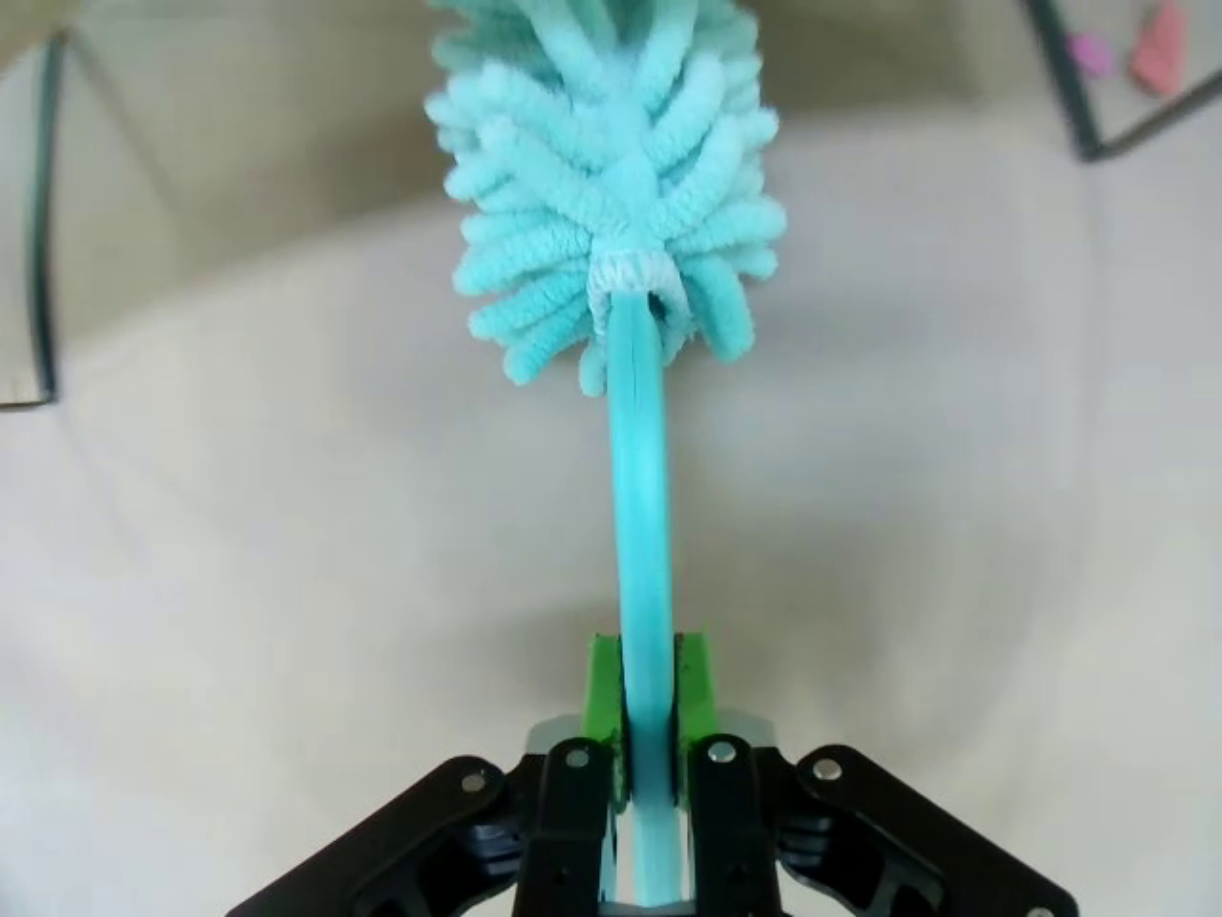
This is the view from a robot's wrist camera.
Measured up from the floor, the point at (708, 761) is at 92mm.
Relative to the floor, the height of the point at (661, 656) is 75mm.
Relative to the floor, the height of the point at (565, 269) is 60mm.
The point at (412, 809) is 111mm above the floor.
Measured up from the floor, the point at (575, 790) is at 104mm.
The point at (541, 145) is 69mm above the floor.
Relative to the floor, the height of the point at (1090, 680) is 0mm.
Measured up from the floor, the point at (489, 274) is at 63mm.
